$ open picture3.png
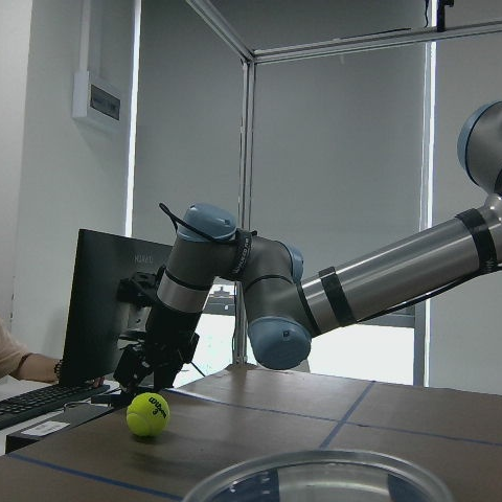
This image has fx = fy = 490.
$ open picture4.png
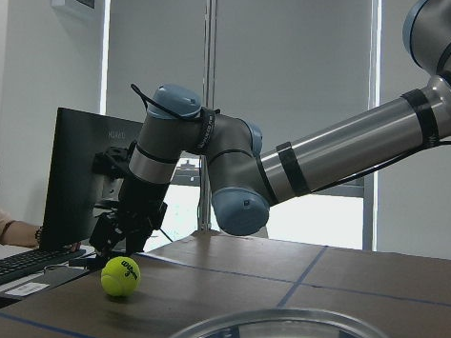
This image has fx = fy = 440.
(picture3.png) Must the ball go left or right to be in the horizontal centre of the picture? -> Right.
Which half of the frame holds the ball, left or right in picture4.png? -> Left.
